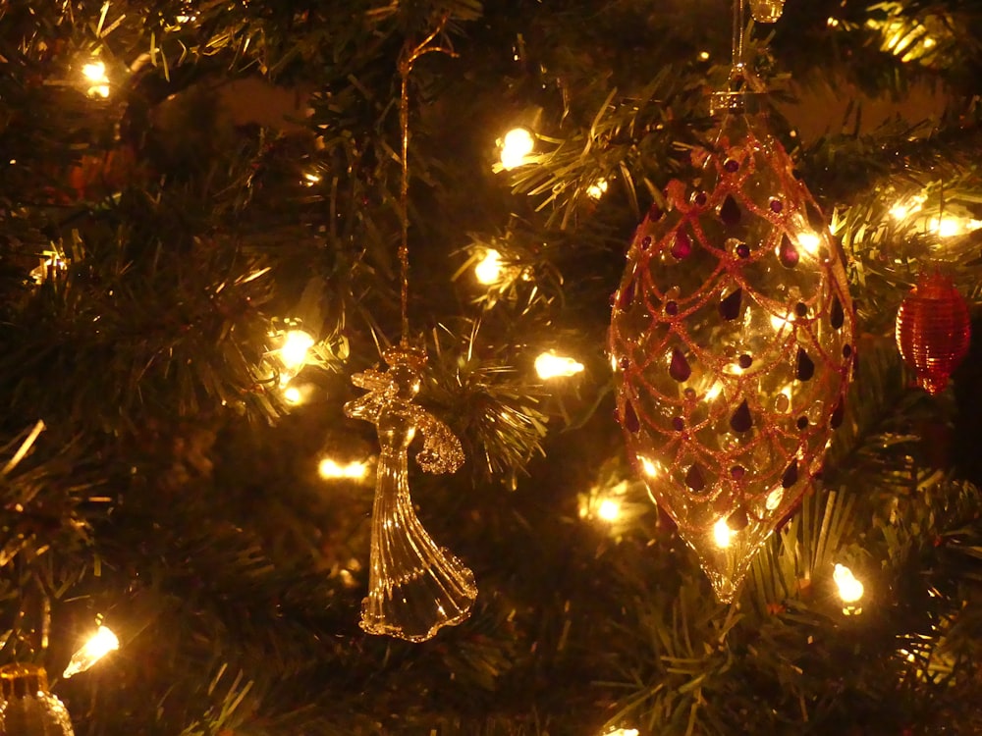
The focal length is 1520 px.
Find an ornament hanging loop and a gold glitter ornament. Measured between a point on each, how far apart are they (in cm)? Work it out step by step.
Ornament hanging loop: at (405, 185), depth: about 45.4 cm
Gold glitter ornament: at (732, 345), depth: about 44.4 cm
Gap in the image plane: about 10.7 cm
Depth gap = 45.4 - 44.4 = 1.0 cm
Total distance = sqrt(gap in the image plane^2 + depth gap^2) = sqrt(10.7^2 + 1.0^2) = 10.7 cm
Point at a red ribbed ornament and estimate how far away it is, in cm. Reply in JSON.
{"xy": [933, 331], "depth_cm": 48.6}
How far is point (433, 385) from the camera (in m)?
0.487
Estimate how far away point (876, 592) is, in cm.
49.7
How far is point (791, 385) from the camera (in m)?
0.445
